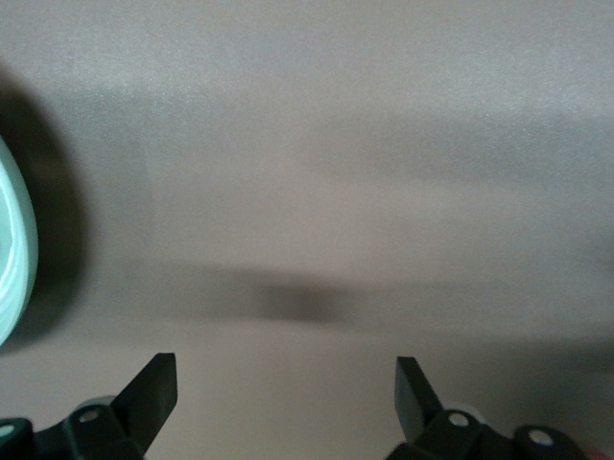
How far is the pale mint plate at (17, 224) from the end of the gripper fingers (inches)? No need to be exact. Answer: 6
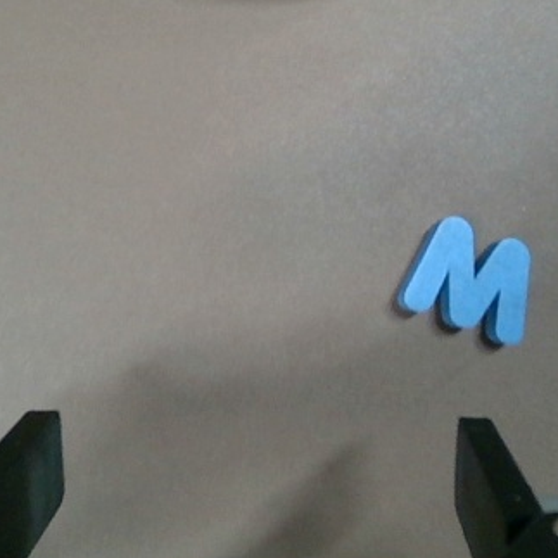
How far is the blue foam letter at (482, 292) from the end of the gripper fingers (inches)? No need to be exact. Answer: 3
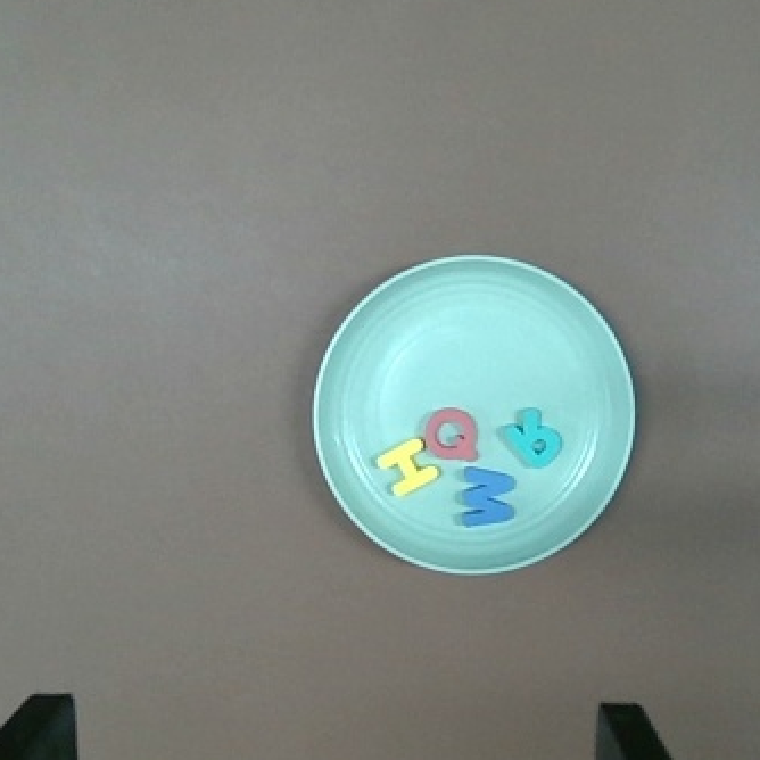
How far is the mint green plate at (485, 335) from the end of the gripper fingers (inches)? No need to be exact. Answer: 17
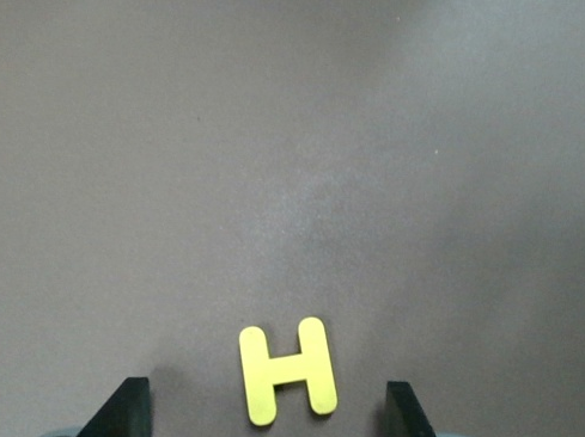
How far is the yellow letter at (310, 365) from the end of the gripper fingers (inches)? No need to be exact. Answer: 1
